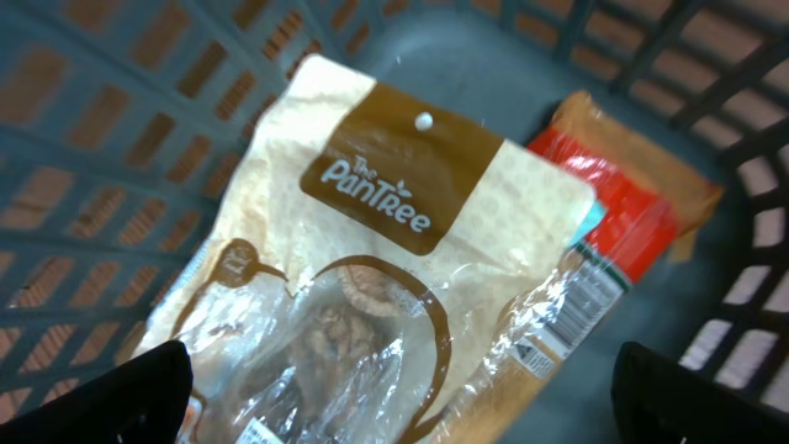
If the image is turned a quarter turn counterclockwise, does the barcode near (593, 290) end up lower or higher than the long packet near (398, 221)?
higher
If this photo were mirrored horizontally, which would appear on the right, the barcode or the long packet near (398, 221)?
the long packet
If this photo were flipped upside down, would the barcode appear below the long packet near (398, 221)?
no
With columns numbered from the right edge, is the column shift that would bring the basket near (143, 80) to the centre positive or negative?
negative
